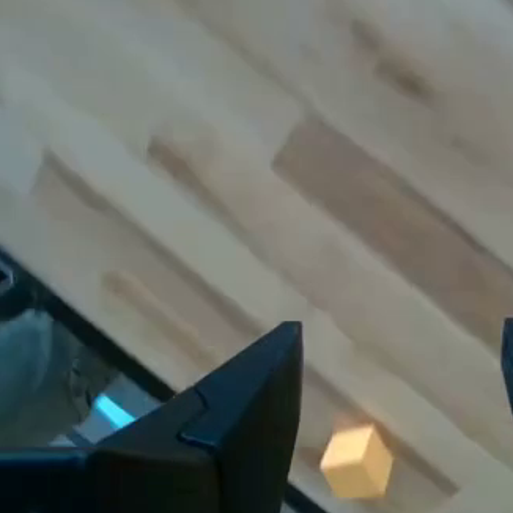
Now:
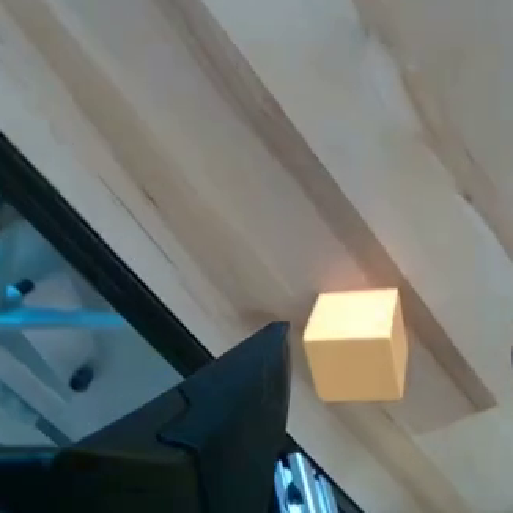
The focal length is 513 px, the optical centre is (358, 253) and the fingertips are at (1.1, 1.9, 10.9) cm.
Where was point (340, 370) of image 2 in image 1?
[344, 481]
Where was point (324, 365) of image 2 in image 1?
[337, 478]
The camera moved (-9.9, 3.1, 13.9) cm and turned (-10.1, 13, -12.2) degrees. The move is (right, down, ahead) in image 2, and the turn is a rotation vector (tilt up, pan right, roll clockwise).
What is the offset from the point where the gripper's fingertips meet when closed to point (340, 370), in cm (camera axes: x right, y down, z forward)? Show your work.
In image 1: (344, 481)
Lens distortion: small
Corrected for the turn = (344, 481) rotated by (10.1, -13, 12.2) degrees = (191, 367)
Parallax in x = 191 − 340 = -149 px
Pixels from centre = 191 − 358 = -167 px
Depth = (focal length × move right − pixels from centre × move ahead) / parallax = (513 × (-9.9) − (-167) × 13.9) / (-149) = (-5078.7 − (-2321.3)) / (-149) = -2757.4 / (-149) = 18.5 cm
Right of the camera = (x − centre x) × depth / focal length = (340 − 358) × 18.5 / 513 = -0.6 cm
Down from the camera = (y − centre y) × depth / focal length = (370 − 253) × 18.5 / 513 = 4.2 cm
From the fingertips = (right, down, depth) − fingertips = (-0.6, 4.2, 18.5) − (1.1, 1.9, 10.9) = (-1.7, 2.3, 7.6) cm
If I closed now, would that point be between the fingertips? no
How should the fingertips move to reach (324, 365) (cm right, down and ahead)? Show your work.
In image 1: (337, 478)
Lens distortion: small
Corrected for the turn = (337, 478) rotated by (10.1, -13, 12.2) degrees = (185, 363)
Parallax in x = 185 − 324 = -139 px
Pixels from centre = 185 − 358 = -173 px
Depth = (focal length × move right − pixels from centre × move ahead) / parallax = (513 × (-9.9) − (-173) × 13.9) / (-139) = (-5078.7 − (-2404.7)) / (-139) = -2674 / (-139) = 19.2 cm
Right of the camera = (x − centre x) × depth / focal length = (324 − 358) × 19.2 / 513 = -1.3 cm
Down from the camera = (y − centre y) × depth / focal length = (365 − 253) × 19.2 / 513 = 4.2 cm
From the fingertips = (right, down, depth) − fingertips = (-1.3, 4.2, 19.2) − (1.1, 1.9, 10.9) = (-2.4, 2.3, 8.3) cm
If I closed now, would that point be between the fingertips? no
